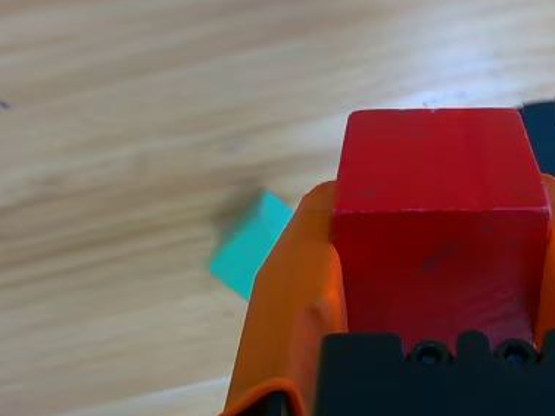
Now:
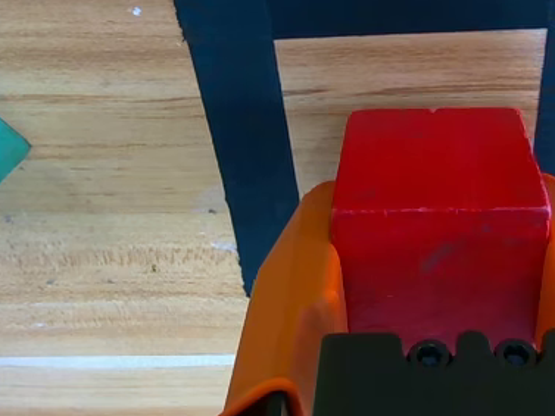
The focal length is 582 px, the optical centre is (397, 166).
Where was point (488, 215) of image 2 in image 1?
moved
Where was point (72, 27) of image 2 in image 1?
hidden
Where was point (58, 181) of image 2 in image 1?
hidden
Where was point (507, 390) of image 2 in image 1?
on the gripper
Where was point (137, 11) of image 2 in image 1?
hidden
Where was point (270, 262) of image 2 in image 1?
on the gripper
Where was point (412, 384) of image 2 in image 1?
on the gripper
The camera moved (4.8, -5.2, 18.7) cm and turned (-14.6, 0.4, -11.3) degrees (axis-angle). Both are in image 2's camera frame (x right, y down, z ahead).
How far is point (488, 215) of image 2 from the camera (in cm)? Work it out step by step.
Same point in image 1: it moved, so can't triangulate
Estimated depth ≈ 10.4 cm
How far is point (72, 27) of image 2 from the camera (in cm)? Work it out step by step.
Same point in image 1: hidden, so can't triangulate
Estimated depth ≈ 13.1 cm
